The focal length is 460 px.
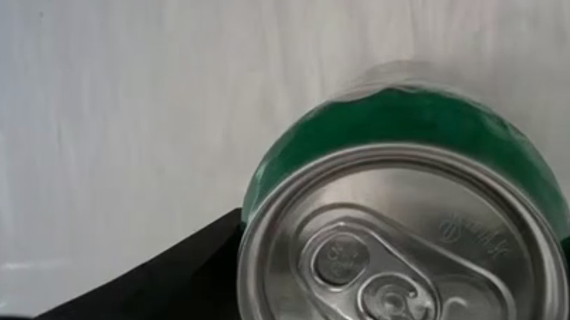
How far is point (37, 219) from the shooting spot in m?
0.26

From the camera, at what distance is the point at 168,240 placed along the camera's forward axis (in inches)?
9.37

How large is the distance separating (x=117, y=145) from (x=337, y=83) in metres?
0.12

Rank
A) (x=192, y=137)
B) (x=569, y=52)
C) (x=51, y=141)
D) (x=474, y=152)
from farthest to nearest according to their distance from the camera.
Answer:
(x=51, y=141) > (x=192, y=137) > (x=569, y=52) > (x=474, y=152)

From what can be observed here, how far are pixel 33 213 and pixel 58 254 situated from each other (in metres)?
0.03

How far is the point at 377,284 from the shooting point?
82 millimetres

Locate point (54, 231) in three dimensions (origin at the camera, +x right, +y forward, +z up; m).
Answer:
(-0.125, 0.262, -0.039)

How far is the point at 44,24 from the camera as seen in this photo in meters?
0.24

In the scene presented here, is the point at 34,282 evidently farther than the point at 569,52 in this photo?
Yes

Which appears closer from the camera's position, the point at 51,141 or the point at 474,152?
the point at 474,152

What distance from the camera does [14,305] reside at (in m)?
0.28

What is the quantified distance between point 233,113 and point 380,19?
79 millimetres

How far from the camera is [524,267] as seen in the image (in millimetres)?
75

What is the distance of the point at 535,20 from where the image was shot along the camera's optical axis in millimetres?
166

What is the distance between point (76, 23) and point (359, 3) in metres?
0.14

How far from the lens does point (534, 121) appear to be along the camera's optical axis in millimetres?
172

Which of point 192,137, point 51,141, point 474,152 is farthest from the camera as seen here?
point 51,141

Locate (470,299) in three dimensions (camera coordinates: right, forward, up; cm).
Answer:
(3.3, 7.8, -2.5)

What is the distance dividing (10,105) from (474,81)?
0.779ft

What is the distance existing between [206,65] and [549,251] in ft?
0.57

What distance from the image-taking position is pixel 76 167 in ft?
0.82

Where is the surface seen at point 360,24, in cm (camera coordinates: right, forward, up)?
(3.2, 19.0, 5.7)
